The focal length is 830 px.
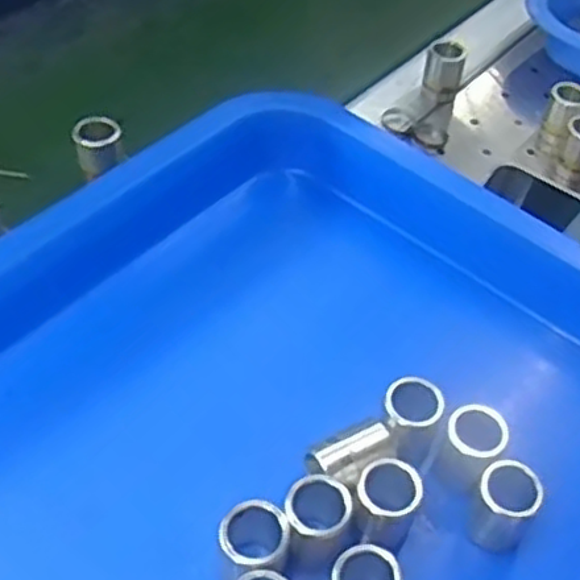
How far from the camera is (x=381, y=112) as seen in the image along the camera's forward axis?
50.4 centimetres

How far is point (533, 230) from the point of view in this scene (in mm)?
376

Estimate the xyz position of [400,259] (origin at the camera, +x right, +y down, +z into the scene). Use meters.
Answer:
(0.055, -0.015, 0.410)

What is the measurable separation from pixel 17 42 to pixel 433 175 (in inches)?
11.73

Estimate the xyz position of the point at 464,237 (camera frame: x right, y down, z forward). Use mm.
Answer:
(85, -25, 395)

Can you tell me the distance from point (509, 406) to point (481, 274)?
74mm

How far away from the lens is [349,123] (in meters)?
0.419

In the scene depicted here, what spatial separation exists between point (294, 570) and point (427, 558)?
0.049m

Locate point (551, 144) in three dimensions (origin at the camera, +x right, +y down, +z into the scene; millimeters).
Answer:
(160, -89, 495)

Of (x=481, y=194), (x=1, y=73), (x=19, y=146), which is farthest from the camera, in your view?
(x=1, y=73)

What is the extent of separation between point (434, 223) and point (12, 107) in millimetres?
256

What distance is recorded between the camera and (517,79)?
0.552 meters

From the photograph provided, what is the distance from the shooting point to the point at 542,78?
1.795ft

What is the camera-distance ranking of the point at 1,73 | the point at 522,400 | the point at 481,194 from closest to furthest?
the point at 522,400 < the point at 481,194 < the point at 1,73

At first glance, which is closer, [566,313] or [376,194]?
[566,313]

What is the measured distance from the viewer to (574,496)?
12.89 inches

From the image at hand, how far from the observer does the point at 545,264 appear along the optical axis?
37.4cm

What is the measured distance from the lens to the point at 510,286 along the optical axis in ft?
1.269

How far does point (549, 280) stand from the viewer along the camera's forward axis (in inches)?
14.78

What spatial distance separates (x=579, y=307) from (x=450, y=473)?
10.6 centimetres

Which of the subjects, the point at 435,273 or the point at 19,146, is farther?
the point at 19,146

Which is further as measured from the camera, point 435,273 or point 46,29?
point 46,29

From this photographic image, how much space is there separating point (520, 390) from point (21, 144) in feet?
0.982
